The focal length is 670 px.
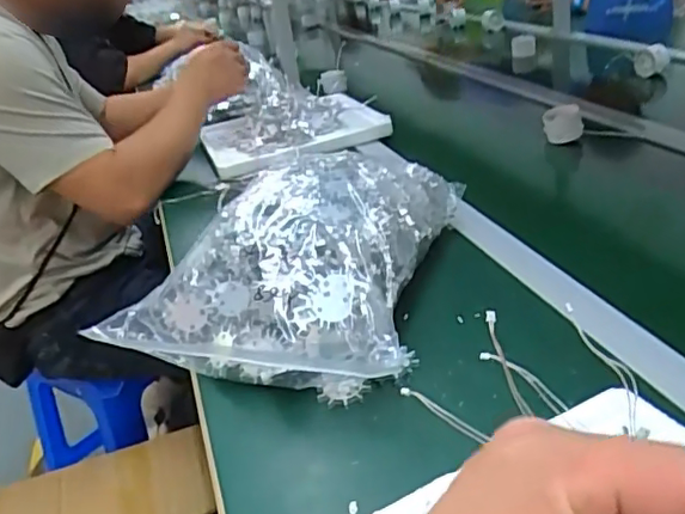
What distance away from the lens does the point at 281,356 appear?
495 mm

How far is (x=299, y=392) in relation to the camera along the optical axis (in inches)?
19.93

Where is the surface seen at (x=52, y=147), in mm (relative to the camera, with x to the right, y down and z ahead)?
(-379, -143, 894)

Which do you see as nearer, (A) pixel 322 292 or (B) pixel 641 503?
(B) pixel 641 503

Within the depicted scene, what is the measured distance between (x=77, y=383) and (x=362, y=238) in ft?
2.623

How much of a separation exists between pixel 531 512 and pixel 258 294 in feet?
1.247

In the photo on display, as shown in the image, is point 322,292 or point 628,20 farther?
point 628,20

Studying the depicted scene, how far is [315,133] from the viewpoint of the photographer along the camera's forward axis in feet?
3.479

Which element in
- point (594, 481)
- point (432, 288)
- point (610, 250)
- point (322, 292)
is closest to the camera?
point (594, 481)

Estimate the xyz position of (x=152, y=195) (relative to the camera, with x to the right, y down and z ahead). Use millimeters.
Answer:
(-276, -89, 987)

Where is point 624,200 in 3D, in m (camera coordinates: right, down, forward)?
(0.805, -0.162, 1.873)

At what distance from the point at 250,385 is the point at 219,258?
0.115 metres

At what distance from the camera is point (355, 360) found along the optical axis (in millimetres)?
502

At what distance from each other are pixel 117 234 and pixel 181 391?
1.300 feet

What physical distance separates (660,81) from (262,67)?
0.794m

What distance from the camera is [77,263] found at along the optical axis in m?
1.058

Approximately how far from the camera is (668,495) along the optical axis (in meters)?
0.160

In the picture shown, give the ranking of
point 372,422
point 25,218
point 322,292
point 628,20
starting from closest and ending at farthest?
point 372,422
point 322,292
point 25,218
point 628,20

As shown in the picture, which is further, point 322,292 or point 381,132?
point 381,132

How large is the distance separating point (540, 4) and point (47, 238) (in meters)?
1.609

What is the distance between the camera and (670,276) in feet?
6.279

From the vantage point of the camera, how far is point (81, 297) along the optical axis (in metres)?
1.065

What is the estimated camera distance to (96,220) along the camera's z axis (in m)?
1.086
